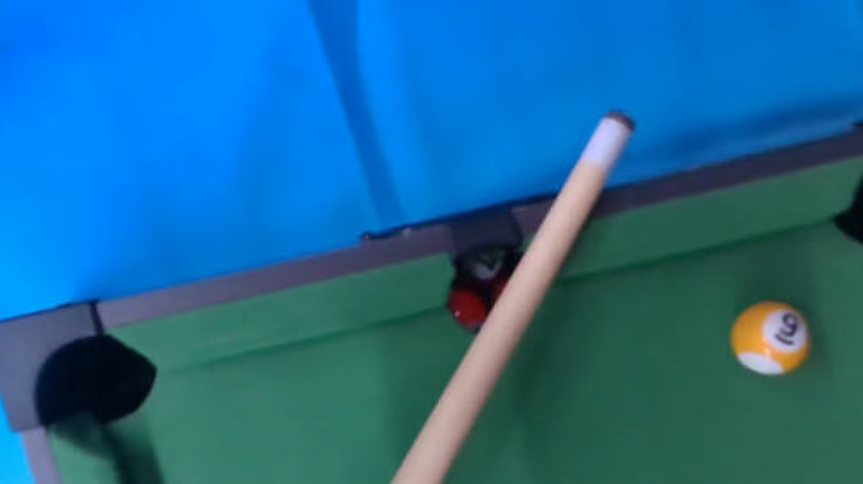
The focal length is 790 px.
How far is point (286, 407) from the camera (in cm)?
29.5
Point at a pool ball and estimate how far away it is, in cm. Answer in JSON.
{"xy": [770, 339], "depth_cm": 27.2}
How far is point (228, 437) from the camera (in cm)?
29.6
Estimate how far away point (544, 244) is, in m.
0.263
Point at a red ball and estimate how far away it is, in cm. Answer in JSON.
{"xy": [465, 307], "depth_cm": 31.4}
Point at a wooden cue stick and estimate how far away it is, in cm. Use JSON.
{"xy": [499, 334], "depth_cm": 26.5}
